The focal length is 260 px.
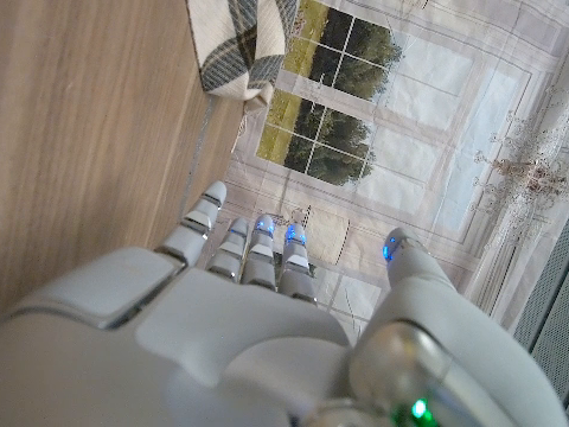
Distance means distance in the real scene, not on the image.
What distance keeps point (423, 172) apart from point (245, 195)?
0.437 metres

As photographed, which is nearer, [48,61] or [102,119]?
[48,61]

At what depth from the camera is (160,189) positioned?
28.9cm

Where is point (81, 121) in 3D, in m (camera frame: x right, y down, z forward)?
(-0.118, -0.049, 0.155)

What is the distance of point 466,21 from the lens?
1.975 feet

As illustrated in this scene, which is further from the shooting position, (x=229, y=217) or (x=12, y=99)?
(x=229, y=217)

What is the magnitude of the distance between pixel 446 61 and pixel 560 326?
1281mm

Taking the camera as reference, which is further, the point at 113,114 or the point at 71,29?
the point at 113,114

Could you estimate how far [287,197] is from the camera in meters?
0.648

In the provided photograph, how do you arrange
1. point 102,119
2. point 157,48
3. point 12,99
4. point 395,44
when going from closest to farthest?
1. point 12,99
2. point 102,119
3. point 157,48
4. point 395,44

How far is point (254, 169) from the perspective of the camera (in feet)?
2.103

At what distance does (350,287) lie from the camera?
0.676 meters

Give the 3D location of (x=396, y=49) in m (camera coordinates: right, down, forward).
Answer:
(0.256, -0.345, 0.612)

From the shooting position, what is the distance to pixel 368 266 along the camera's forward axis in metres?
0.670

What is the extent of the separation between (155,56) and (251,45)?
14.9cm

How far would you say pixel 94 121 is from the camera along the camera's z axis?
0.541 ft

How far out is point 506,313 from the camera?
0.677 metres

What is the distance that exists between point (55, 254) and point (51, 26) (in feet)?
0.385

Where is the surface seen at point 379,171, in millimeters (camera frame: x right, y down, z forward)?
(232, -94, 643)

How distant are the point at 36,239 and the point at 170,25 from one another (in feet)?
0.562

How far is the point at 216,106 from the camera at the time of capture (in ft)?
1.283

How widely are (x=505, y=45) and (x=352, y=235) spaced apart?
52.6 cm

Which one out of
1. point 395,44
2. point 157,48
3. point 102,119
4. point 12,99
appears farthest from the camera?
point 395,44
